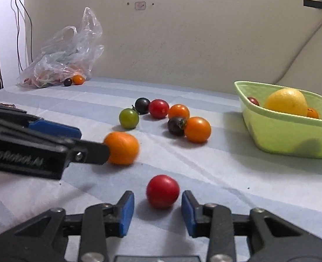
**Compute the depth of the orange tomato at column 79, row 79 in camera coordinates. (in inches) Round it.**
22 inches

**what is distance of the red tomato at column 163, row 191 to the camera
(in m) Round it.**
0.14 meters

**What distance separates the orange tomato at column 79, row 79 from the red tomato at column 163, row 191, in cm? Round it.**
51 centimeters

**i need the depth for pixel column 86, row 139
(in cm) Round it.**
26 centimeters

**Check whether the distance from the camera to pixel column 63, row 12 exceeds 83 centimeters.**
No

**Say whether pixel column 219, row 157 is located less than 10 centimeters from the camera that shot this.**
No

